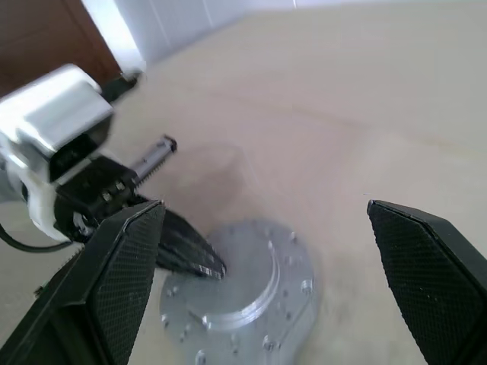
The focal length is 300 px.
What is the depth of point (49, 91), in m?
0.136
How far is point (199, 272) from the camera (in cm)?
16.5
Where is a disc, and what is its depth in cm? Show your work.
Location: (244, 305)
Opposite edges: (161, 291), (316, 291)
Size in the image = 316 - 161 = 155 px
Actual size: about 9.1 cm
Distance = focal length * actual size / size in the image = 300 * 9.1 / 155 = 17.6 cm
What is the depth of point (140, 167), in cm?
17.7
